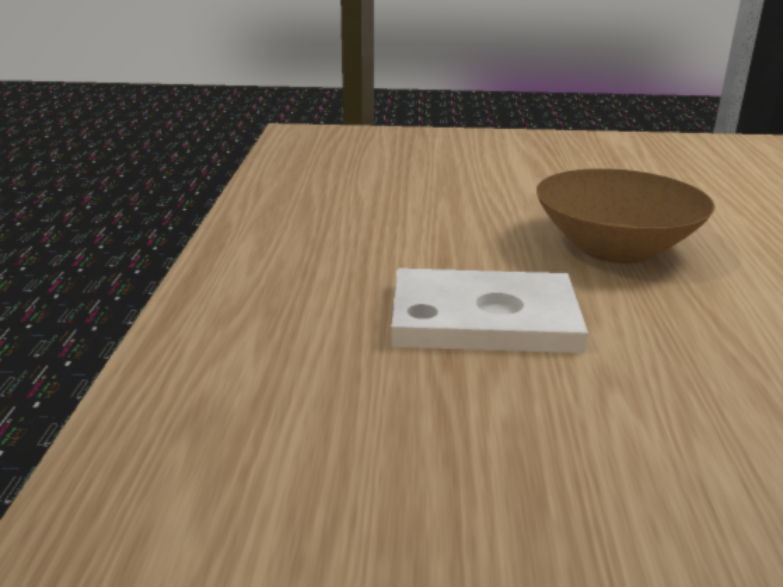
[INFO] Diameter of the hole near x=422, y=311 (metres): 0.023
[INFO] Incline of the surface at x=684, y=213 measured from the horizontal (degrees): 50
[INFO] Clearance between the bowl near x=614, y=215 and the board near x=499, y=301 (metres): 0.045
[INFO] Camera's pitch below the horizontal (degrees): 27
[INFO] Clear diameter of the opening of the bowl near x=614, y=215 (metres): 0.152
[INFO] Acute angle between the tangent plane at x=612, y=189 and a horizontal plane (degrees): 52
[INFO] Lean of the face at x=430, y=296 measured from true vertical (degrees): 90
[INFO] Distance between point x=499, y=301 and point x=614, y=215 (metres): 0.218
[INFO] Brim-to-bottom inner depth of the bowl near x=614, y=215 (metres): 0.042
